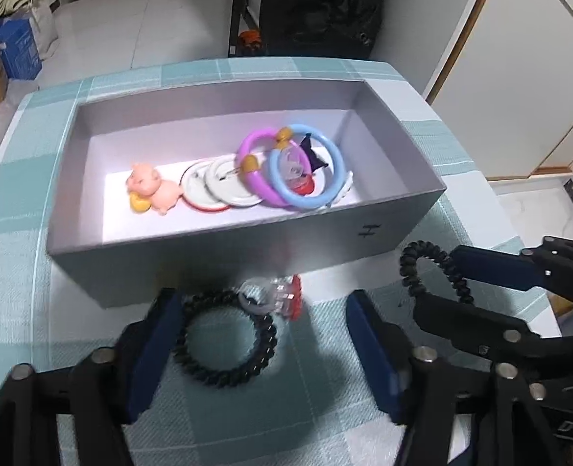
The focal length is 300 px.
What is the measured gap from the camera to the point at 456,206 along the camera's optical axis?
0.219 meters

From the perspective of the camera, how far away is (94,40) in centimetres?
99.7

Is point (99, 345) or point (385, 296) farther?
point (385, 296)

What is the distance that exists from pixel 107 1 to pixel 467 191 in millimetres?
2280

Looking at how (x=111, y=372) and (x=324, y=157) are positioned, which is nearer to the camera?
(x=111, y=372)

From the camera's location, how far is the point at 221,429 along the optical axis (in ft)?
0.383

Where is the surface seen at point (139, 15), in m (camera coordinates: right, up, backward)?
(-0.779, 1.186, -1.181)

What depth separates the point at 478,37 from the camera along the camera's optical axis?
302mm

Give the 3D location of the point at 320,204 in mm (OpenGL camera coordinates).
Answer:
(20, 17, -181)

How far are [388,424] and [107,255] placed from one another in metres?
0.155

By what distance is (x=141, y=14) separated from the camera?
1.185 metres

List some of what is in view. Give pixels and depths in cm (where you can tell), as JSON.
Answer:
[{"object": "pink pig toy", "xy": [150, 191], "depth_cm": 15.9}, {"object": "purple bangle", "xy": [250, 166]}, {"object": "red-and-clear clip", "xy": [282, 293]}, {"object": "blue bangle", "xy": [306, 176]}, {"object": "black coil hair tie", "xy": [226, 339]}, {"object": "grey open box", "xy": [263, 241], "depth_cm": 12.0}]

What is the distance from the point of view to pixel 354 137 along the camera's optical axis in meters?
0.202

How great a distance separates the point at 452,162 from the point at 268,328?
0.224 metres

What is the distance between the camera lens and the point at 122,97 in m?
0.133

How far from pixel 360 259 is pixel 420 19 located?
40.4 centimetres

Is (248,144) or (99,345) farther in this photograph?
(248,144)

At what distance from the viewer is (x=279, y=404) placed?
12.9 cm
